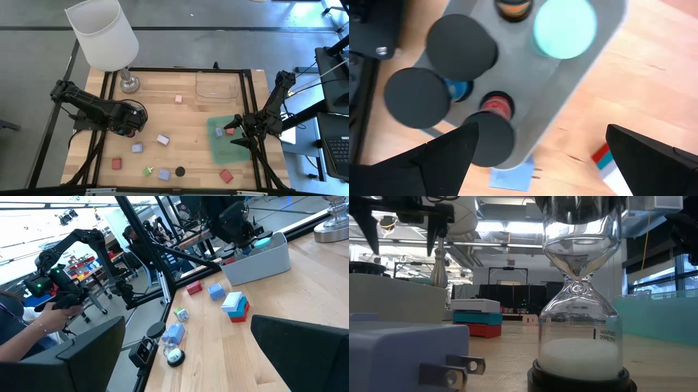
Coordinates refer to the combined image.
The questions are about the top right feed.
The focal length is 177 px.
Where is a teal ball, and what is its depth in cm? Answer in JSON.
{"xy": [563, 27], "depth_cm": 12.7}
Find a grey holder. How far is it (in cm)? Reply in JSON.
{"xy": [567, 81], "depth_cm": 17.8}
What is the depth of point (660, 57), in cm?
23.9
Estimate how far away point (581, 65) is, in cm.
16.7
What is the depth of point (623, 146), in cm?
8.9
